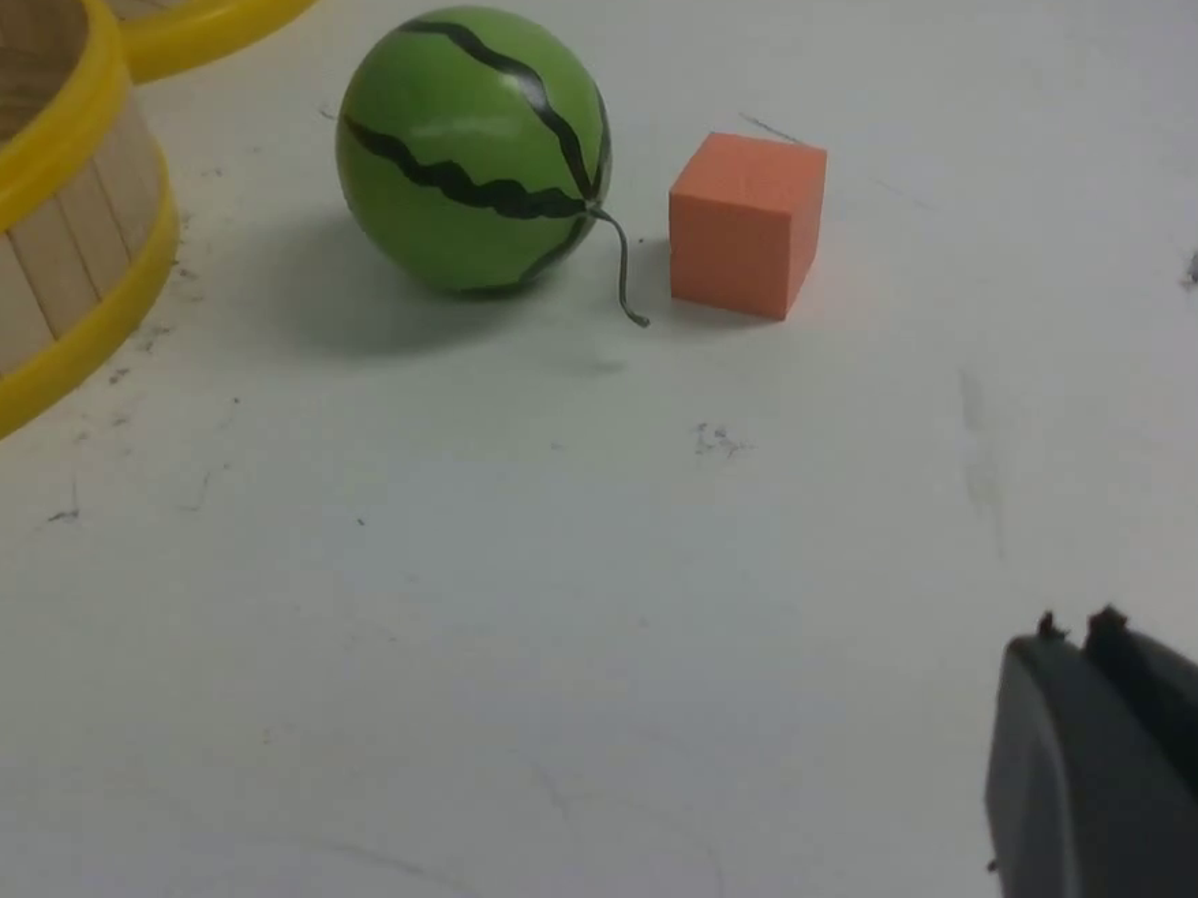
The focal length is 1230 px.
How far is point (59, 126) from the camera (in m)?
0.319
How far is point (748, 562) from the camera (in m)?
0.284
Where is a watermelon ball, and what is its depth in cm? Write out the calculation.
Pixel: (474, 124)
Endpoints: (394, 30), (552, 265)
Size in pixels = sqrt((552 - 394)**2 + (265 - 30)**2) = 283 px
Physical size ~ 7.4 cm
Distance = focal length * physical size / size in pixels = 1230 * 7.4 / 283 = 32.2 cm
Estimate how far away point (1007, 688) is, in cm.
10.3
